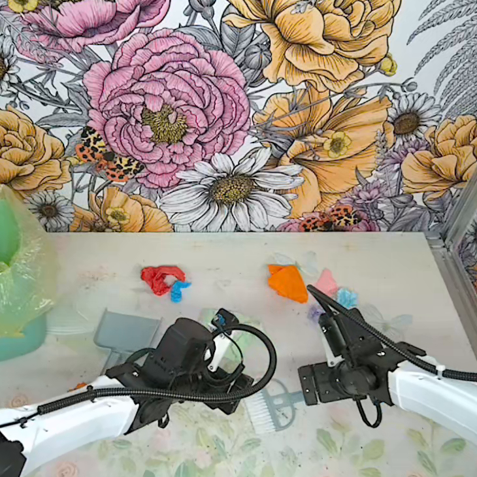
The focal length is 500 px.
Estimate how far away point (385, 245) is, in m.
1.239
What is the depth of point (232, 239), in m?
1.244
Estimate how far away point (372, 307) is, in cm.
110.2
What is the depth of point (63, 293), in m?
1.117
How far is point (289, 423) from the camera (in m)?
0.929
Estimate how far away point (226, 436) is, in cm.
91.0
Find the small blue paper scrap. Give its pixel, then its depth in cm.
(175, 293), 110.9 cm
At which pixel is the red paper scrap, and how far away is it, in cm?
(154, 276), 109.6 cm
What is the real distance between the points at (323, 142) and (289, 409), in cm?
56.9
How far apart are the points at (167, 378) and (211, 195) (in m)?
0.614
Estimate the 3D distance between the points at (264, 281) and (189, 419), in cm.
37.2
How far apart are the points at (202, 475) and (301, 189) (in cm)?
67.6
